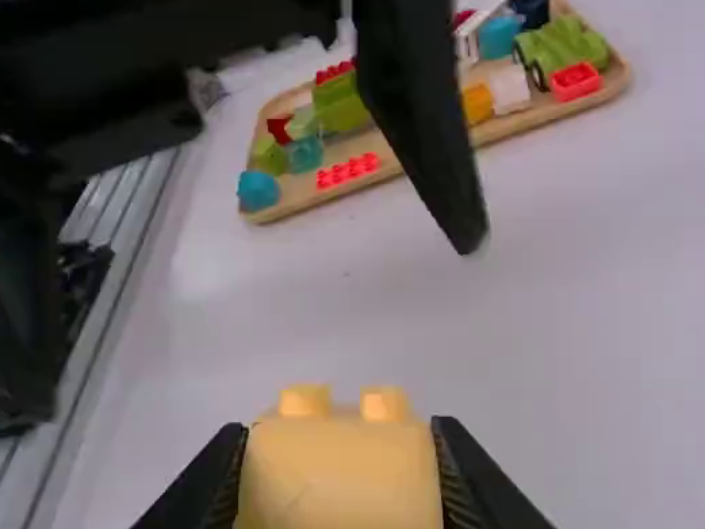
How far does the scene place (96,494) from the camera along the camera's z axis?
0.371 m

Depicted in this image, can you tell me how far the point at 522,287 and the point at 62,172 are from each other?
28.2cm

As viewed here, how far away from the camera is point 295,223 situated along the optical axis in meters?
0.501

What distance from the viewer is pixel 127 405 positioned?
1.385ft

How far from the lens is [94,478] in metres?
0.383

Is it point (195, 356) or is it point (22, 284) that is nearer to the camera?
point (22, 284)

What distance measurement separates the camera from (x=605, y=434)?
0.880 ft

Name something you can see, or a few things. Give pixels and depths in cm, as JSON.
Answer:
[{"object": "block", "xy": [338, 499], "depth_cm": 8.0}]

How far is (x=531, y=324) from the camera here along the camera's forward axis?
0.329m

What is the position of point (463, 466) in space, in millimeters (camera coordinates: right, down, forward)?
(15, 28, 74)

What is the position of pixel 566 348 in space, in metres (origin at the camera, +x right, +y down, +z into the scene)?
(0.123, 0.048, 0.309)

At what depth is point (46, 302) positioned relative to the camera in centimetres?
12.4

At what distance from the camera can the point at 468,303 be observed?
358 mm

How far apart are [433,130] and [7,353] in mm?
95

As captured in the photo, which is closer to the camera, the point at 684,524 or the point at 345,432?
the point at 345,432

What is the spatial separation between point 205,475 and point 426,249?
34.8 cm

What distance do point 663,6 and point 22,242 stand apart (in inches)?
23.24

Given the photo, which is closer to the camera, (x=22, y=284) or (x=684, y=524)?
(x=22, y=284)
